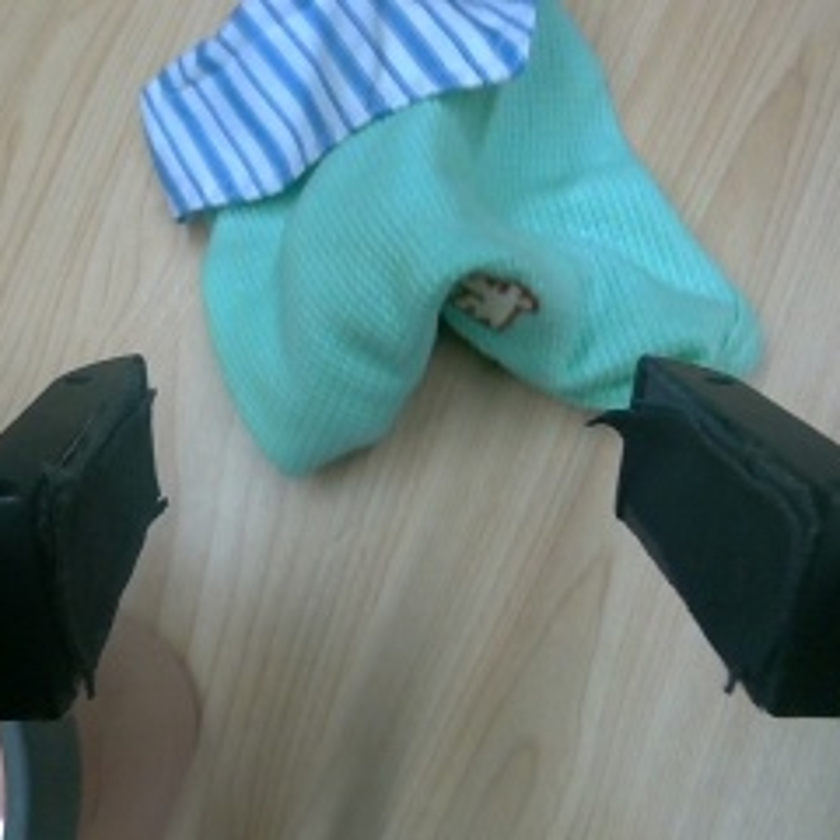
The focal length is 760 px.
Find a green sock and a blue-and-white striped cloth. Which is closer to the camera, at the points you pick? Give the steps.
Green sock: at (481, 218), depth ≈ 18.2 cm
Blue-and-white striped cloth: at (313, 64), depth ≈ 20.9 cm
Comparison: 18.2 < 20.9
Closer: green sock
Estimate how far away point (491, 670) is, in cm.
18.9
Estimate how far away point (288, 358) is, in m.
0.184
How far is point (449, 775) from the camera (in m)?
0.187
